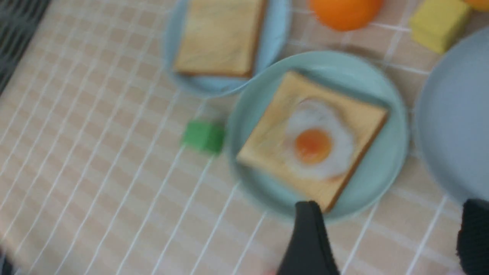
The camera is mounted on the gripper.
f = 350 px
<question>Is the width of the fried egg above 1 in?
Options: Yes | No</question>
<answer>Yes</answer>
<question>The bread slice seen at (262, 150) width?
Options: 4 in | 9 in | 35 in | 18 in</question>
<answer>4 in</answer>
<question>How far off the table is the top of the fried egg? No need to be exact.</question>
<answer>1 in</answer>
